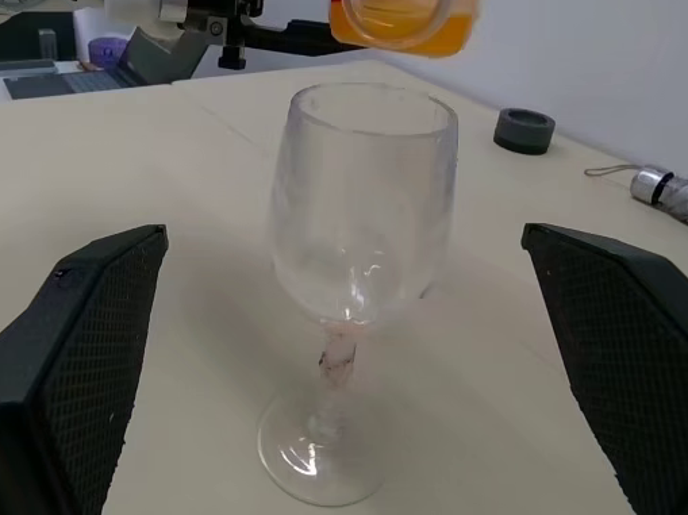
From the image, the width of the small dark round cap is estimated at 6.1 cm.
